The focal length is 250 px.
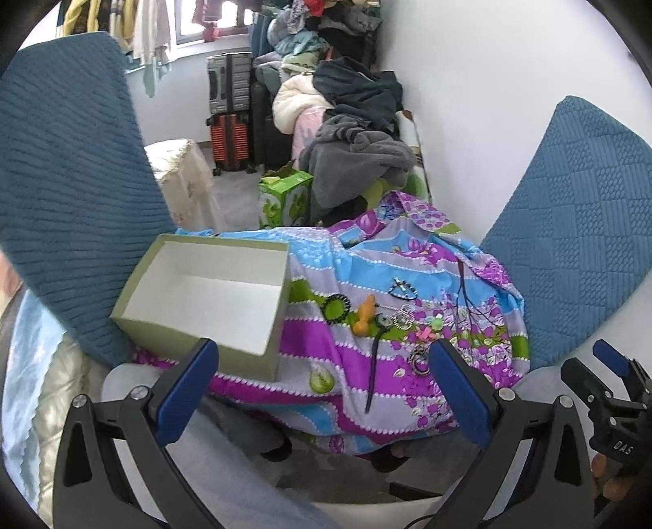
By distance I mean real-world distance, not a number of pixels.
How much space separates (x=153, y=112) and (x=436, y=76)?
2.181 metres

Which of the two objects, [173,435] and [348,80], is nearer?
[173,435]

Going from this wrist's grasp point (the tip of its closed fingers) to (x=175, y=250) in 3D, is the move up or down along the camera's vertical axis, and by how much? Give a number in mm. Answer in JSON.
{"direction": "up", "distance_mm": 66}

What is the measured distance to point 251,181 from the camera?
1.492 metres

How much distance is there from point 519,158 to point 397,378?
575mm

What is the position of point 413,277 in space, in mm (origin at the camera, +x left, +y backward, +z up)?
(-186, -491, -19)

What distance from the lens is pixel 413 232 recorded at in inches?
26.17

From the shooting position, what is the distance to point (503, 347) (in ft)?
1.189

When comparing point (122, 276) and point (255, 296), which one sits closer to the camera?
point (122, 276)

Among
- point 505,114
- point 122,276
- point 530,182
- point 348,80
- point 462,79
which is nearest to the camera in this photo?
point 122,276

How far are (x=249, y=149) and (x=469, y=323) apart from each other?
1.552m

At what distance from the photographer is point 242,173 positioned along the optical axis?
1.552 metres

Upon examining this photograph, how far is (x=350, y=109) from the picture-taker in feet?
2.531

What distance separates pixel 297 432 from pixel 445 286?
531mm

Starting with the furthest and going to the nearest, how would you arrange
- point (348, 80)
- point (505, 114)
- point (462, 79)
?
point (348, 80) > point (462, 79) > point (505, 114)

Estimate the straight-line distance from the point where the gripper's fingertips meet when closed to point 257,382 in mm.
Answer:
246

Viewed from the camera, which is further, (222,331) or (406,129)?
(406,129)

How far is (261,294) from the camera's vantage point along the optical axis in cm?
42.7

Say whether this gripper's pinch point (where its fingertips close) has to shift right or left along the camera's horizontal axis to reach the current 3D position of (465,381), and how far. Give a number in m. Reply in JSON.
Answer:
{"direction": "right", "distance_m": 0.053}

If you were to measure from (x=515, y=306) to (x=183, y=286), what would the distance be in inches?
26.03

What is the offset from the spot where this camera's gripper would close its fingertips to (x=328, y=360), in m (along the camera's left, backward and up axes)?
(-0.008, -0.208, -0.096)

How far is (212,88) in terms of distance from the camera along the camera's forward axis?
3.528 ft

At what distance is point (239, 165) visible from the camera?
151.5cm

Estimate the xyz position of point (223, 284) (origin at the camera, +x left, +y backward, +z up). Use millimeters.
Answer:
(183, -433, -30)

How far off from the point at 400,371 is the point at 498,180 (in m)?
0.554

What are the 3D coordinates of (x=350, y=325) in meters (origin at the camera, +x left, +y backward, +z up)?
(-0.044, -0.394, -0.092)

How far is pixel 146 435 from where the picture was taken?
0.045 meters
